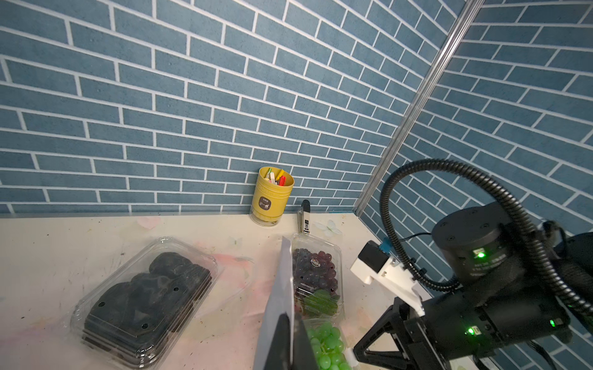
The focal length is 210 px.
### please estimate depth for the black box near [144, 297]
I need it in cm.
Close to 33.4 centimeters.

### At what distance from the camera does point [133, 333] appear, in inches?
11.4 inches from the camera.

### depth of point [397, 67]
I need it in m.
Its depth is about 0.696 meters.

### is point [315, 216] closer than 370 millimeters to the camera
No

